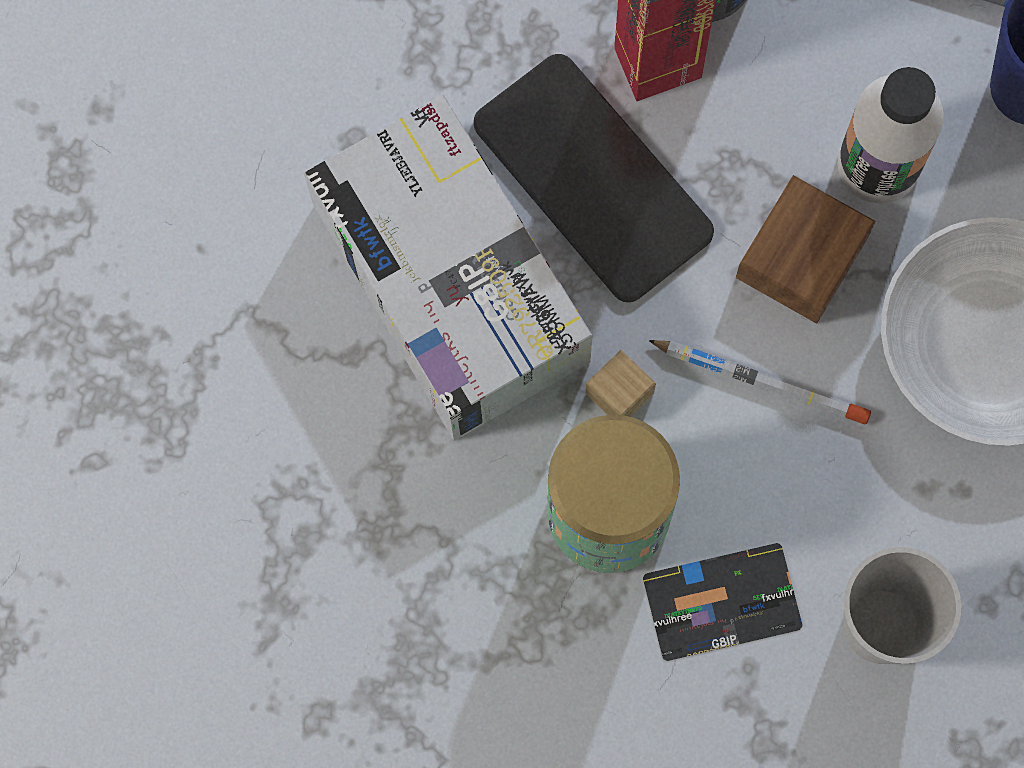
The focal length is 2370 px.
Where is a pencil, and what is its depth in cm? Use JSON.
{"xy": [764, 381], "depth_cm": 143.9}
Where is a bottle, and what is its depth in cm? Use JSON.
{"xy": [890, 136], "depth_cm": 137.9}
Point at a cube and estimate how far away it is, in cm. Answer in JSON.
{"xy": [620, 386], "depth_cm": 141.8}
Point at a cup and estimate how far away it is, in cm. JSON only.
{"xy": [900, 607], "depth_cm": 141.0}
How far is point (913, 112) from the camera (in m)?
1.35
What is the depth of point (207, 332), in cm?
146.0
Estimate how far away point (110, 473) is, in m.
1.44
